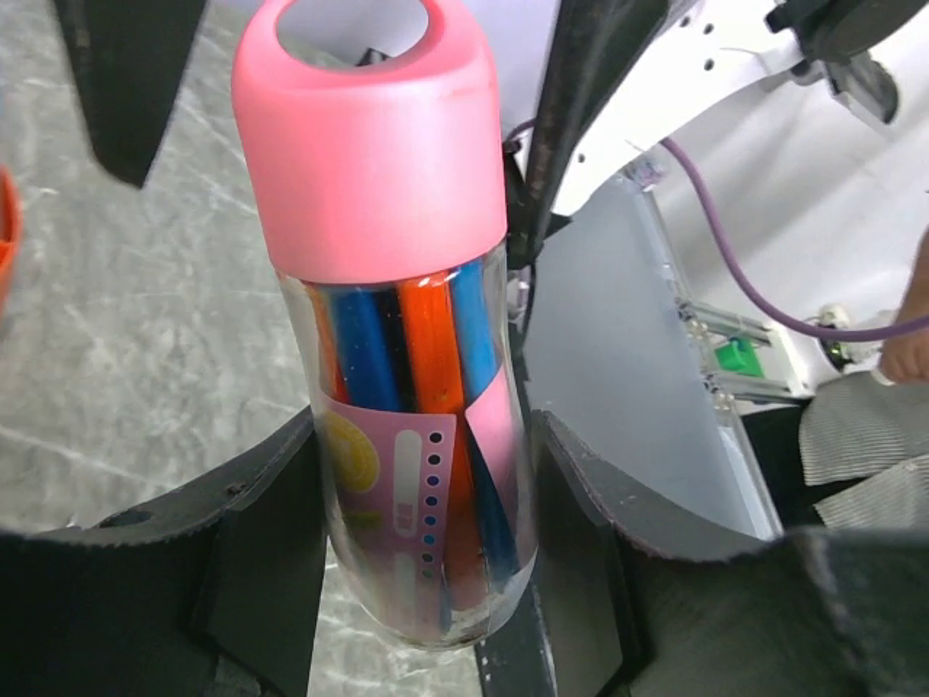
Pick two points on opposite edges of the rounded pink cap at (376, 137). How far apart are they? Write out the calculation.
Actual size ~ 3.8 cm
Endpoints: (244, 146), (499, 129)
Apparent size = sqrt((499 - 244)**2 + (146 - 129)**2) = 256 px
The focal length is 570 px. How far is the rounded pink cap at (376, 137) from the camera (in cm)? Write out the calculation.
Distance = focal length * actual size / apparent size = 570 * 3.8 / 256 = 8.5 cm
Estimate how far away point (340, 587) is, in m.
0.381
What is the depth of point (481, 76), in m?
0.082
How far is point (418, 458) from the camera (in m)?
0.105
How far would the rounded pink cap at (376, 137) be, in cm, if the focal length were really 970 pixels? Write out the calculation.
Distance = focal length * actual size / apparent size = 970 * 3.8 / 256 = 14.4 cm
